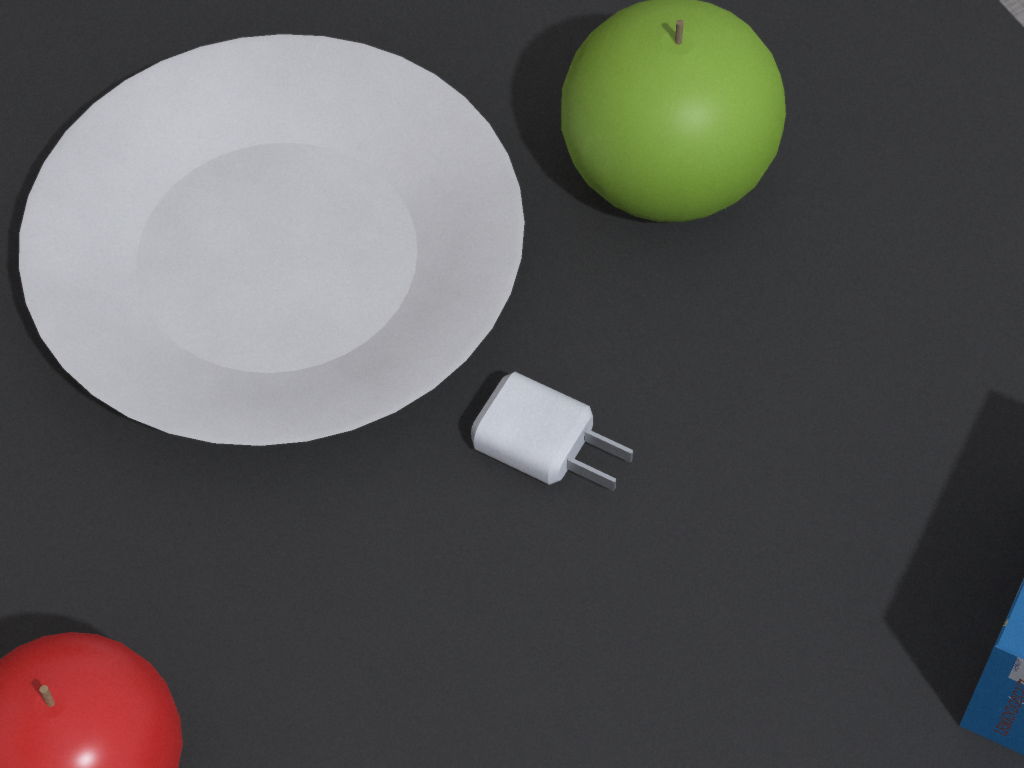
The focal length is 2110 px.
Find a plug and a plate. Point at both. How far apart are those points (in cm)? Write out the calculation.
Plug: at (540, 431), depth ≈ 72.4 cm
Plate: at (271, 239), depth ≈ 78.3 cm
Difference across the image ≈ 12.1 cm
Depth difference = 78.3 - 72.4 = 5.9 cm
Straight-line distance = √(difference across the image² + depth difference²) = √(12.1² + 5.9²) = 13.5 cm
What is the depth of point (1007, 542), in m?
0.72
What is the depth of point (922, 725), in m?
0.68
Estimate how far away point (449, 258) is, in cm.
77.1
